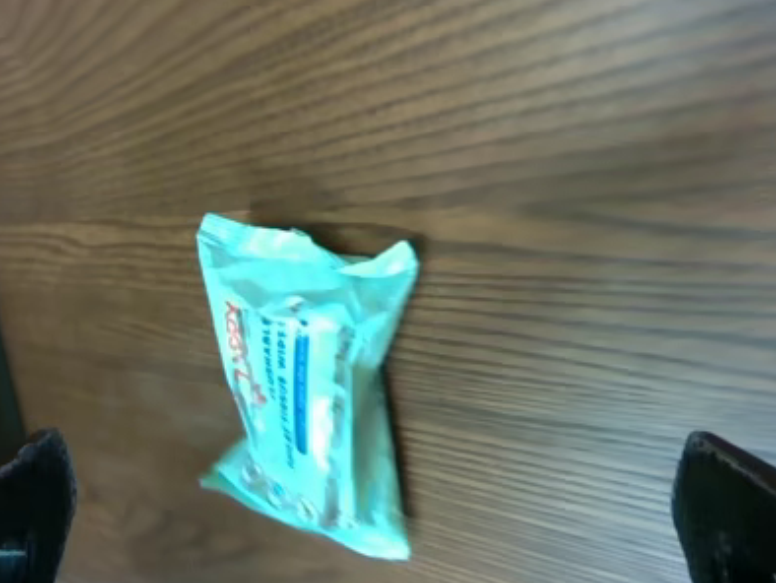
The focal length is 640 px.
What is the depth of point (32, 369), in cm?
38.3
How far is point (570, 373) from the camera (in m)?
0.21
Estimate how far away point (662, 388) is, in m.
0.19
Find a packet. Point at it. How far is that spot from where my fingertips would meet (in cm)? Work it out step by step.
Where the fingertips would meet: at (368, 466), depth: about 9.5 cm
Packet: at (308, 302), depth: about 21.7 cm
Forward = object depth - fingertip depth = 21.7 - 9.5 = 12.2 cm
Right of the fingertips: about -2.1 cm
Down from the fingertips: about -1.1 cm
Distance = sqrt(forward^2 + right^2 + down^2) = sqrt(12.2^2 + (-2.1)^2 + (-1.1)^2) = 12.4 cm
